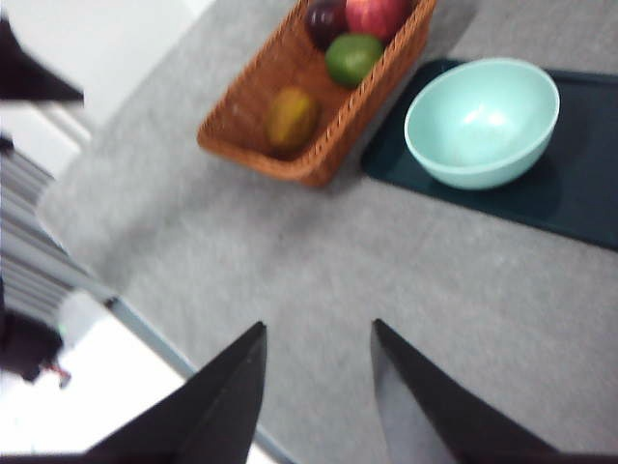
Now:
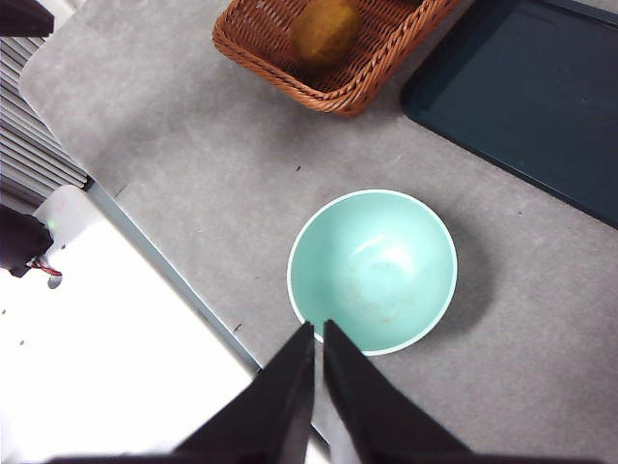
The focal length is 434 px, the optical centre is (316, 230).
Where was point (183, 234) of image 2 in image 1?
[182, 314]
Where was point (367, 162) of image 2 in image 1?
[339, 221]
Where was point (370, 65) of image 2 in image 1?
[325, 136]
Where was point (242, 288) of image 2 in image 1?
hidden
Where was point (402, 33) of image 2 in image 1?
[348, 108]
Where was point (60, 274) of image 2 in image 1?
[69, 375]
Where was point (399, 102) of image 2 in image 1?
[360, 168]
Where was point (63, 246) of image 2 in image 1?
[72, 347]
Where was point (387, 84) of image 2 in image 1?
[349, 155]
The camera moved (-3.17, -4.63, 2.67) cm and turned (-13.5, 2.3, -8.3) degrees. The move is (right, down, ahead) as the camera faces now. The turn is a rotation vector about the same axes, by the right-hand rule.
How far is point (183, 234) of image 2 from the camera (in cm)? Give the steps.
In image 1: (182, 314)
Lens distortion: small
With the camera's turn undone = (182, 314) rotated by (13.5, -2.3, 8.3) degrees = (161, 190)
Disparity in y = 190 - 234 = -44 px
Pixels from centre = 190 - 230 = -40 px
Depth = (focal length · move down - pixels from centre · move ahead) / disparity = (434 · (-4.63) - (-40) · 2.67) / (-44) = (-2009.42 - (-106.8)) / (-44) = -1902.62 / (-44) = 43.2 cm
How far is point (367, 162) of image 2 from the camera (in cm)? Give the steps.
In image 1: (339, 221)
Lens distortion: small
With the camera's turn undone = (339, 221) rotated by (13.5, -2.3, 8.3) degrees = (331, 119)
Disparity in y = 119 - 162 = -43 px
Pixels from centre = 119 - 230 = -111 px
Depth = (focal length · move down - pixels from centre · move ahead) / disparity = (434 · (-4.63) - (-111) · 2.67) / (-43) = (-2009.42 - (-296.37)) / (-43) = -1713.05 / (-43) = 39.8 cm
